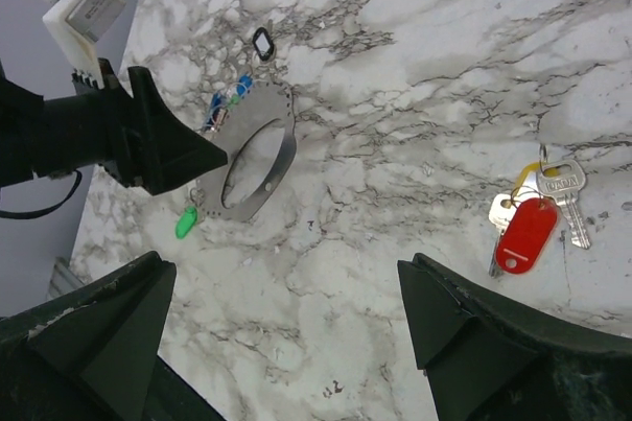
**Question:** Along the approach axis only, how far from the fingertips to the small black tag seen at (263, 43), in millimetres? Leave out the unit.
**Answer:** 352

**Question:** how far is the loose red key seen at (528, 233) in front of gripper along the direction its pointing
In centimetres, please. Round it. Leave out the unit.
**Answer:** 7

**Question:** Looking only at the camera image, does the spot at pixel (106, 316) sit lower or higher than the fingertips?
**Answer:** lower

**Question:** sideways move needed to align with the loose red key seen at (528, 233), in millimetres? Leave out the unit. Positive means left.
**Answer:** -143

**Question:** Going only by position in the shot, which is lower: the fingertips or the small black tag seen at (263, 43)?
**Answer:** the fingertips

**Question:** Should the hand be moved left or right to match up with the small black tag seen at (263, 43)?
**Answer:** left

